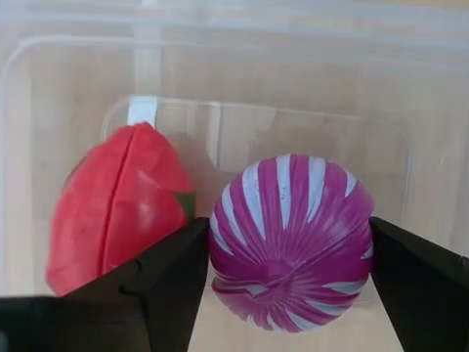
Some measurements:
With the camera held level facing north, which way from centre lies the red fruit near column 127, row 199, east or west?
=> west
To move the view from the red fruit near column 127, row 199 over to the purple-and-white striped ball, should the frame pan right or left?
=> right
